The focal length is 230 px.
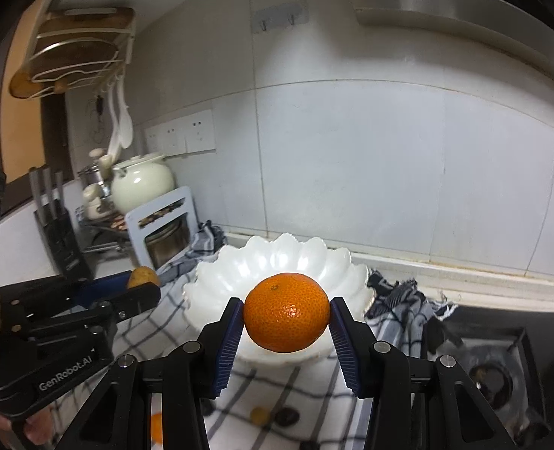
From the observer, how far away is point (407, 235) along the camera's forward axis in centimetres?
37.4

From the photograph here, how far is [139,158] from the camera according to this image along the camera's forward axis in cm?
43.9

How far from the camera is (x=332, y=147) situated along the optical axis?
0.374 meters

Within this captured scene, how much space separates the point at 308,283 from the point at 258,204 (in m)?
0.386

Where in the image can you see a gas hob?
(486, 365)

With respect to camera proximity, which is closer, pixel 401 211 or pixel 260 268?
pixel 401 211

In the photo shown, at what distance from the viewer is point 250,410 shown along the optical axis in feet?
0.683

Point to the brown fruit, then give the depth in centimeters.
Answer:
(143, 277), 14.7 centimeters

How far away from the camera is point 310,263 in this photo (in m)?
0.429

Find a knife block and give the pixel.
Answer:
(62, 237)

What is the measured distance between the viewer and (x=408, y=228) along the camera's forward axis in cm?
36.7

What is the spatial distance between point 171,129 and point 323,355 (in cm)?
56.6

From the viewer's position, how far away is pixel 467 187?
28.8cm

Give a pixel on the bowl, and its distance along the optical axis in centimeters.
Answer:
(241, 275), 41.9 centimeters

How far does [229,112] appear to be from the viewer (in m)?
0.426

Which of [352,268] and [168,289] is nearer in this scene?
[352,268]

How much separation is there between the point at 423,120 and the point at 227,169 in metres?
0.392

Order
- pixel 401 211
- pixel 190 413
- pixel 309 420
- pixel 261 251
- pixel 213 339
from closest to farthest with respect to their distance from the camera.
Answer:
pixel 190 413 → pixel 213 339 → pixel 309 420 → pixel 401 211 → pixel 261 251

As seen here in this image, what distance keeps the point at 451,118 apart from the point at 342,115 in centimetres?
18.4

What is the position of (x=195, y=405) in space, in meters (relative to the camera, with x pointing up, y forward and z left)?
(-0.049, 0.047, 0.023)

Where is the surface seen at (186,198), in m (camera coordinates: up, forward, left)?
(0.065, 0.511, 0.210)
